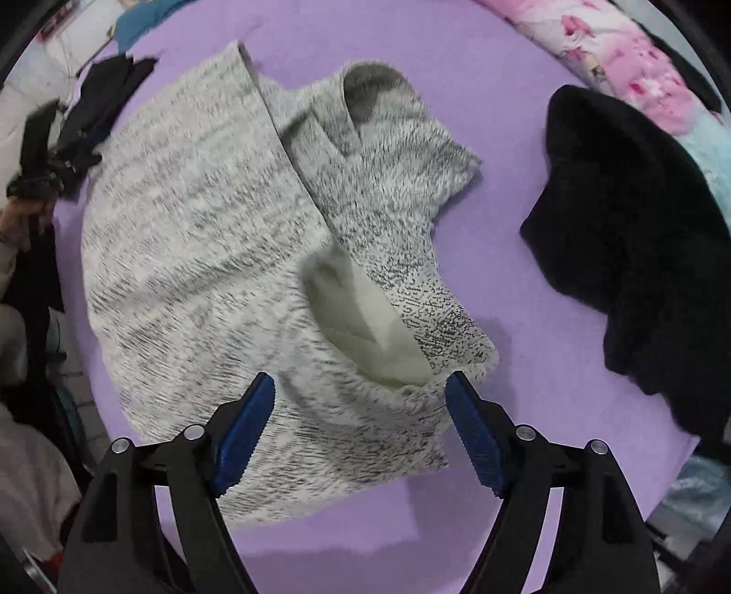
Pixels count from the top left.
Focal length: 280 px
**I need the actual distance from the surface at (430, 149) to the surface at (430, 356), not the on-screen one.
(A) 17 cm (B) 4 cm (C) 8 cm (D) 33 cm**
A

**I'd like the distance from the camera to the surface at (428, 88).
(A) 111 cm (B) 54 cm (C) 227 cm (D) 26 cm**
D

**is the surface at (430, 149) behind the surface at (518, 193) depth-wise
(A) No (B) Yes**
A

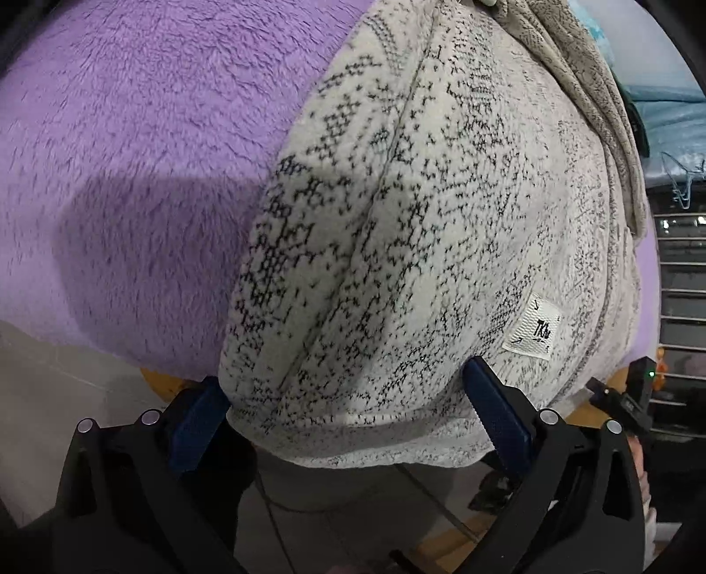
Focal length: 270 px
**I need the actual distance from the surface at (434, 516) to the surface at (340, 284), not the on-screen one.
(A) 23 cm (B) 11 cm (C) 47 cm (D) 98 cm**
D

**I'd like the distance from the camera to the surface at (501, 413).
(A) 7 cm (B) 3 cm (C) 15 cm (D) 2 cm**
A

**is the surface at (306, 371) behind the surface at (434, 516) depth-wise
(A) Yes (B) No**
B

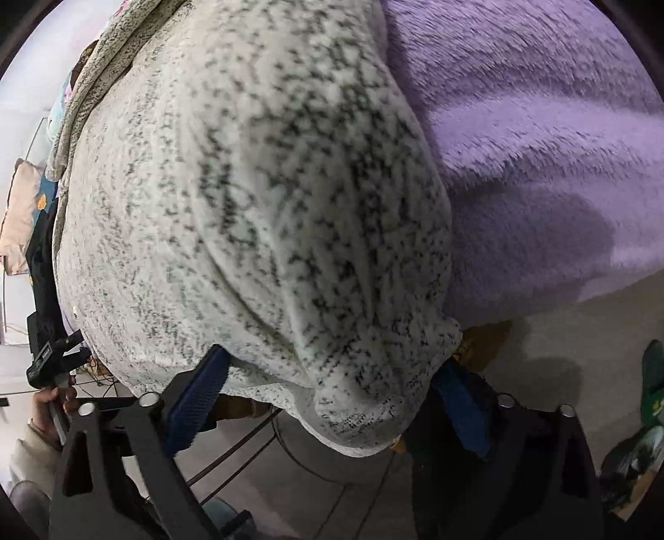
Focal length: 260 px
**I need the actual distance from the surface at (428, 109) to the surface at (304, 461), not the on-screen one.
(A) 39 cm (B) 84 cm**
B

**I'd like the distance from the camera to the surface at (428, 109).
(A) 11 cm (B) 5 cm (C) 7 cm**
B

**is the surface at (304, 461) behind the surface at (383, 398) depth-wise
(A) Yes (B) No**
A

